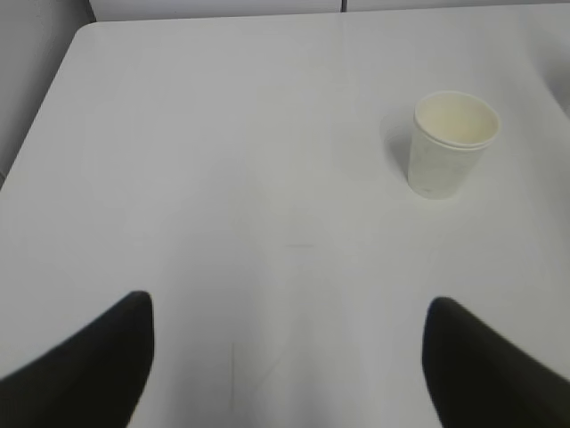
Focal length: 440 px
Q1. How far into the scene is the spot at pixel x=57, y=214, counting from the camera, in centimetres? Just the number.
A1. 43.3

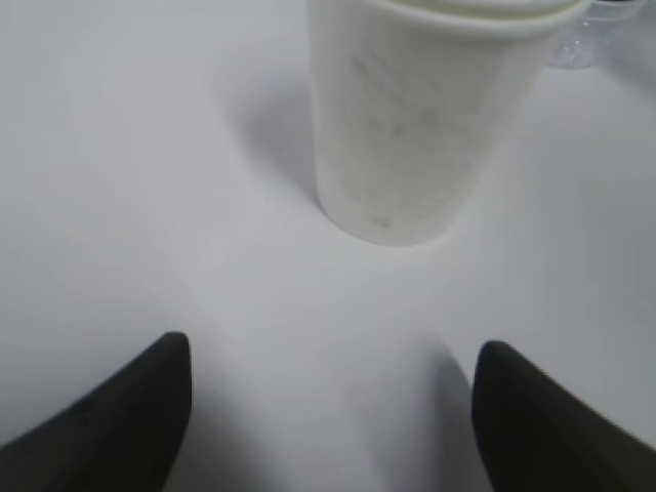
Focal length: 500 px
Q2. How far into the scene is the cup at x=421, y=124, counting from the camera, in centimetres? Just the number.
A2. 11.7

